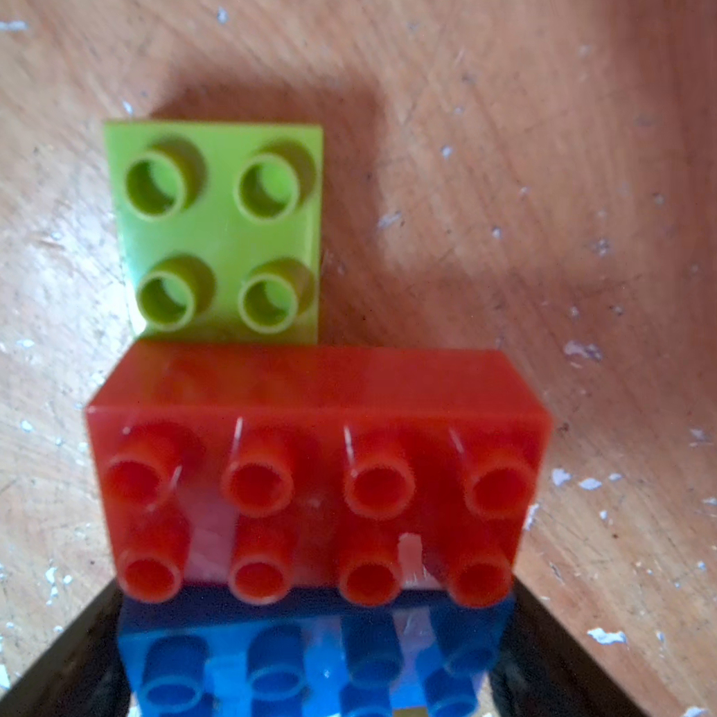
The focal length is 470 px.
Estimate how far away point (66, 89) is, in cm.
8.2
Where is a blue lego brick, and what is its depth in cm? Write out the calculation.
Position in the image: (228, 664)
Edges: (129, 678), (501, 634)
Apparent span = √((501 − 129)² + (678 − 634)²) = 375 px
Physical span ≈ 6.4 cm
Distance from the camera = focal length × physical span ÷ apparent span = 470 × 6.4 ÷ 375 = 8.0 cm
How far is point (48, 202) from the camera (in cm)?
8.9
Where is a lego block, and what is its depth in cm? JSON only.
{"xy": [215, 188], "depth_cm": 7.2}
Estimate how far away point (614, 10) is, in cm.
7.7
